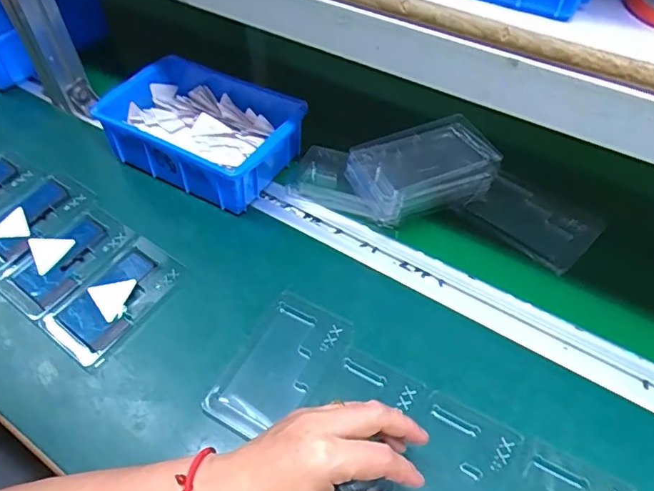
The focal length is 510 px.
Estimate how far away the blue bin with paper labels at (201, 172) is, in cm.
56.9
